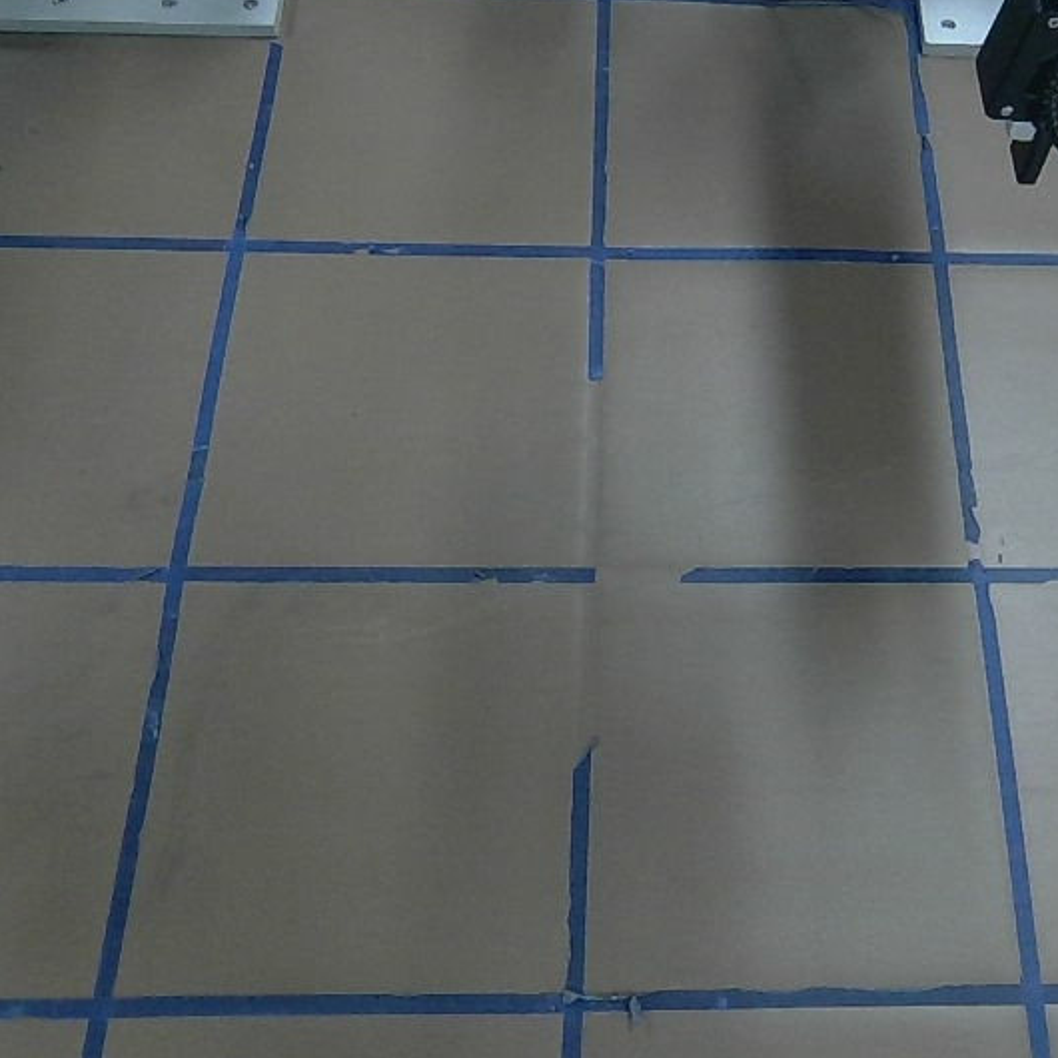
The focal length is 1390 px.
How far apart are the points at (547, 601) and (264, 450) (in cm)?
21.2
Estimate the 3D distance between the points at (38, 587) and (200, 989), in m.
0.256
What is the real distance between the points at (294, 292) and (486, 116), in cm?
19.9
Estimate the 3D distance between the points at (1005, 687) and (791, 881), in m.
0.173
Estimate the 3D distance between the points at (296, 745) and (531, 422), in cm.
24.3
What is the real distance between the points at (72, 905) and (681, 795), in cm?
33.2
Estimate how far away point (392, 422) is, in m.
0.900
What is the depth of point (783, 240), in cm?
98.6
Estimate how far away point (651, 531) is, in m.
0.868
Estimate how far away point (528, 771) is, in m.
0.793
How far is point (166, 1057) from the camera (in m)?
0.711
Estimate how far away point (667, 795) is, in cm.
78.9
